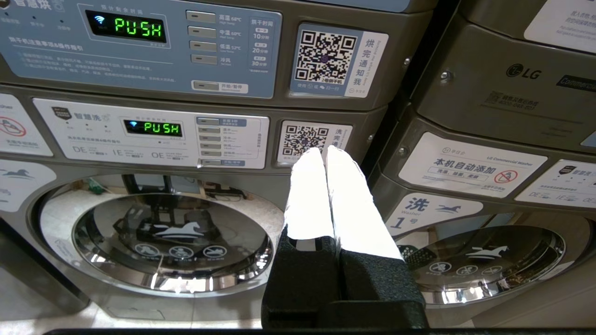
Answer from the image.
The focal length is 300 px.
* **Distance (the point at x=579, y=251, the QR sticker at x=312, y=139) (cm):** 74.9
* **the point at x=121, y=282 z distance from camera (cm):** 75.4
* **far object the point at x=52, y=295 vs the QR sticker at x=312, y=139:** point at x=52, y=295
